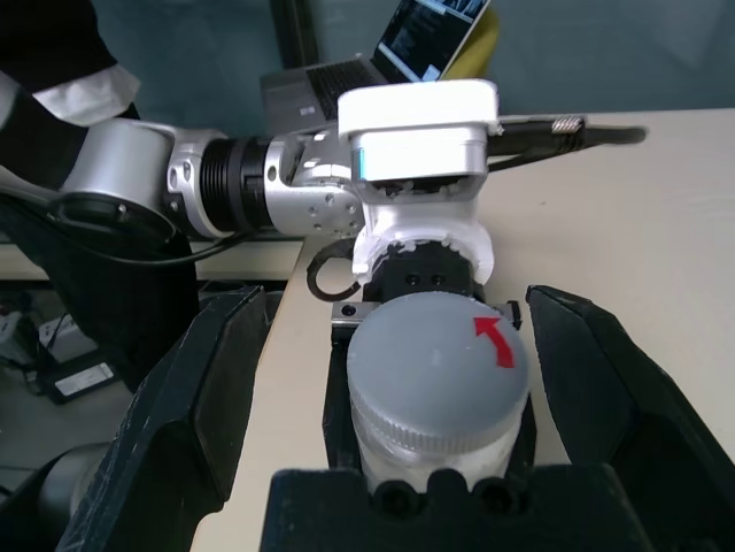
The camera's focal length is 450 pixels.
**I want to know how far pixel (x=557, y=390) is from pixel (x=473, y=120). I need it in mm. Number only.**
107

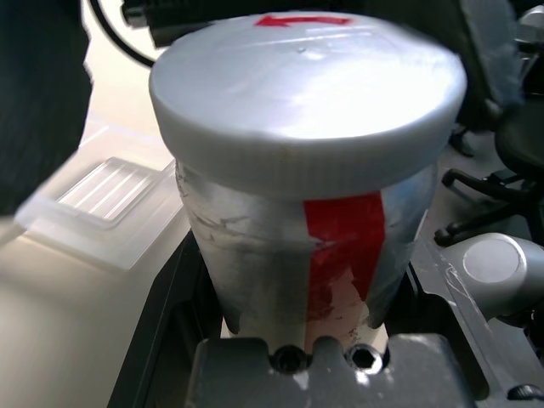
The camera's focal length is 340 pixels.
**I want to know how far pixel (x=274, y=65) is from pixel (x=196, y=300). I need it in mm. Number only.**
57

